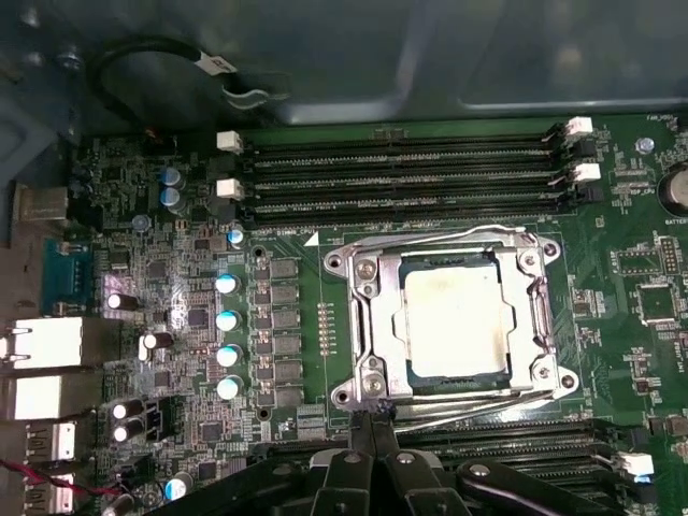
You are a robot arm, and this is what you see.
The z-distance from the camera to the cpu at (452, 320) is 17 centimeters.
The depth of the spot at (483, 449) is 17 centimeters.
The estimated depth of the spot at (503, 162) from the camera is 19 centimeters.
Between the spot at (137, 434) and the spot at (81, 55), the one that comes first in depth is the spot at (81, 55).
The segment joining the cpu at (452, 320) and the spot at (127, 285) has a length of 14 centimeters.
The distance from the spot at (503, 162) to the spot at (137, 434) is 19 centimeters.
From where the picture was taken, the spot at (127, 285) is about 18 centimeters away.
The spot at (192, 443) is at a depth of 17 centimeters.
